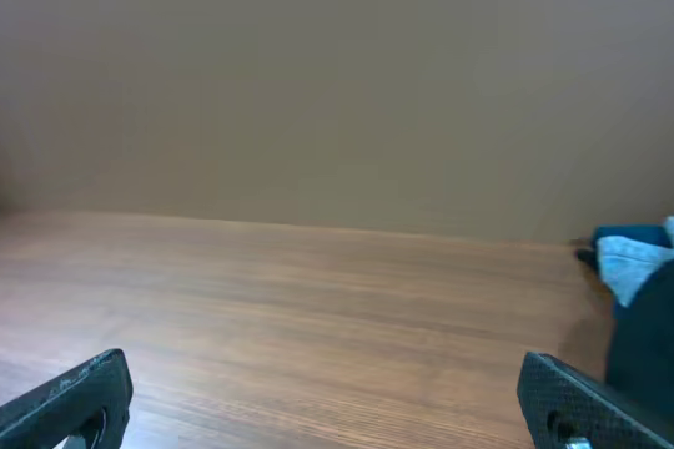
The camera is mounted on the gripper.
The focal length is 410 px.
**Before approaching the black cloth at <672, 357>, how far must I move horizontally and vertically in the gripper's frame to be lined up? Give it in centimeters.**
Move 23.2 centimeters to the right and 12.8 centimeters down.

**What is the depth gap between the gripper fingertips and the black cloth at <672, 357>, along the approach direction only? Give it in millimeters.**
143 millimeters from the fingertips.

